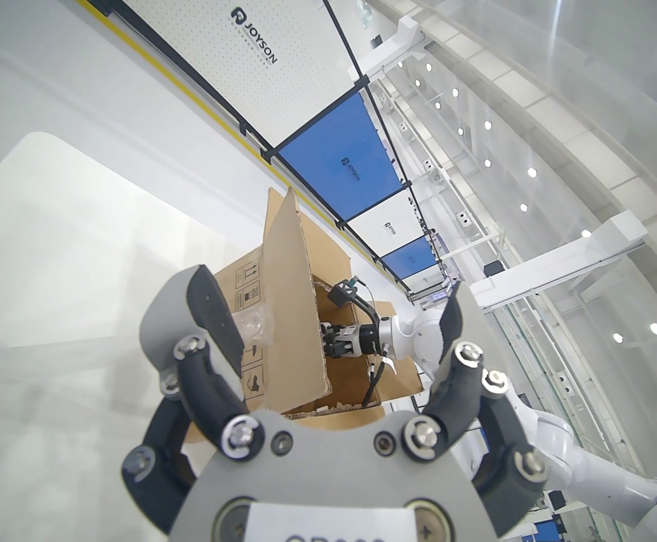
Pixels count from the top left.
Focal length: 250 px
Would you say the point at (432, 175) is behind the point at (138, 56), depth-wise, from the camera's view?
a) No b) Yes
=> b
Which is the far one, the point at (270, 149) or the point at (384, 244)?
a) the point at (384, 244) b) the point at (270, 149)
=> a
Compute the depth difference, the point at (439, 210) minus the point at (503, 44).
a) 3.06 meters b) 4.52 meters c) 1.39 meters d) 2.06 meters
=> d
I want to know how far the point at (429, 178) is from the camera.
a) 3.24 meters b) 6.45 meters
=> b
Estimate how far the point at (429, 178) lies from the point at (270, 149) in the physical scene.
a) 3.69 meters b) 5.31 meters
=> b
